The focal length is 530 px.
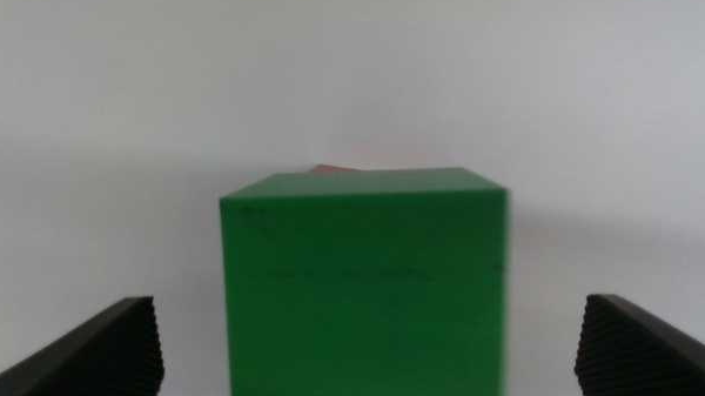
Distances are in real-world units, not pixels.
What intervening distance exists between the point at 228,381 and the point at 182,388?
0.017 metres

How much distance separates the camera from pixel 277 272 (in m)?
0.113

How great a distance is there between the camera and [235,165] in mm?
180

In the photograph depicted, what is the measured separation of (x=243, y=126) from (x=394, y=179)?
0.062m

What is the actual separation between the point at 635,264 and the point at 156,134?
169 millimetres

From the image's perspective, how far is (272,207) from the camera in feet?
0.363

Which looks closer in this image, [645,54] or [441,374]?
[441,374]

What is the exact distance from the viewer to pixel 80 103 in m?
0.177

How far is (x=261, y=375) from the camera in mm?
117

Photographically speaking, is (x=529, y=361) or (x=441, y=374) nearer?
(x=441, y=374)

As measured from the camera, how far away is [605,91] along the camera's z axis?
179 mm

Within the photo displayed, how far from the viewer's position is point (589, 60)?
0.178m

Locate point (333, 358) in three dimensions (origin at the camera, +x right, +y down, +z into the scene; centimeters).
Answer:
(-0.4, 3.5, 11.6)

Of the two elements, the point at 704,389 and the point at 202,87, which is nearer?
the point at 704,389

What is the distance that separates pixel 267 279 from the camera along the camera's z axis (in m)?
0.113

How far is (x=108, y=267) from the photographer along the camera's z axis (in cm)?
18.3

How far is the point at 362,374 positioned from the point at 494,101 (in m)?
0.104

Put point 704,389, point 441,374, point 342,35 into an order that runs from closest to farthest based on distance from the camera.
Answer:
point 704,389, point 441,374, point 342,35

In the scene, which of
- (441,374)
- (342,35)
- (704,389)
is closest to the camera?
(704,389)

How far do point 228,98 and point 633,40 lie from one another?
13.5 cm

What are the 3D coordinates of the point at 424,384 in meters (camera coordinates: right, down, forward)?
(0.016, 0.042, 0.119)

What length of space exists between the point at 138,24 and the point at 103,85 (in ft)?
0.076

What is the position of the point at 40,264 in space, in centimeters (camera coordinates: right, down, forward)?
(-10.8, 2.3, 18.3)
